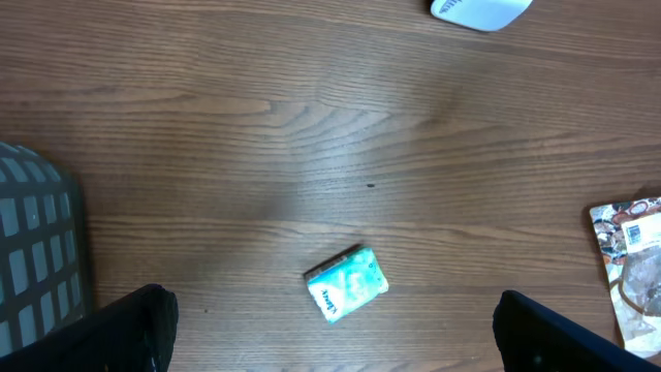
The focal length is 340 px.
1. How far off is the grey basket near (31, 249) from the hand's fingertips?
(A) 23.6 cm
(B) 55.8 cm
(C) 36.3 cm
A
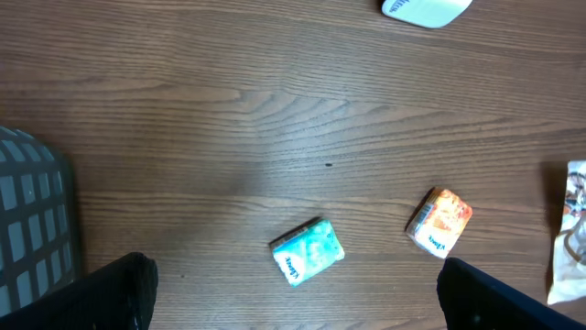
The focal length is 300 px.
2. How far off is the grey basket near (33, 228) from the hand's fingertips?
(A) 46.2 cm
(B) 23.9 cm
B
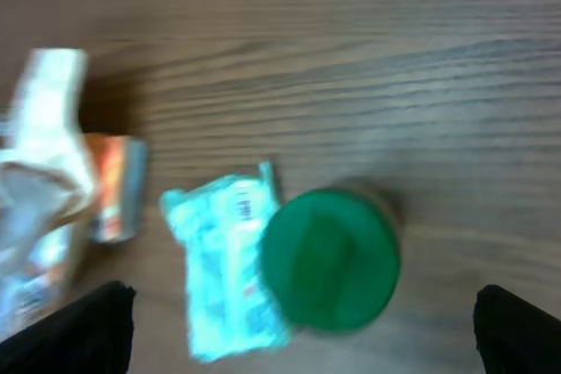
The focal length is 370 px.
3. How far off is the jar near (331, 260) from the hand's fingertips?
(A) 1.6 cm
(B) 0.7 cm
(C) 7.4 cm
(D) 3.5 cm
C
